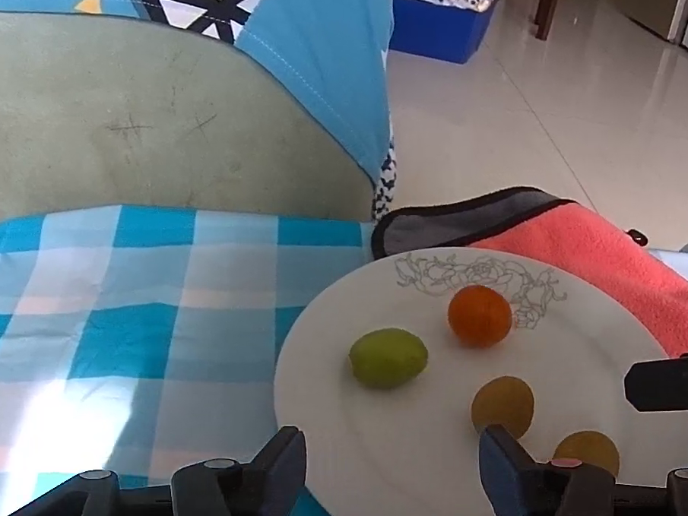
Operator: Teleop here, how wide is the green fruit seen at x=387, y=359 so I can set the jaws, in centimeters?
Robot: About 3.6 cm, judging by the image.
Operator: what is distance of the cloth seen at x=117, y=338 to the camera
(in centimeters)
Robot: 28.3 cm.
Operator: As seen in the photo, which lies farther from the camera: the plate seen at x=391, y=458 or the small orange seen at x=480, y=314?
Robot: The small orange sits farther back.
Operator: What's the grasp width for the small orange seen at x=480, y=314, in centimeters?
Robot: Something like 3.3 cm.
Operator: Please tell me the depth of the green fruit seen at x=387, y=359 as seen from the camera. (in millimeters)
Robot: The green fruit seen at x=387, y=359 sits about 259 mm away.
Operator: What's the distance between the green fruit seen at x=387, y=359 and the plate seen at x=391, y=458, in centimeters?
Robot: Looks like 4.6 cm.
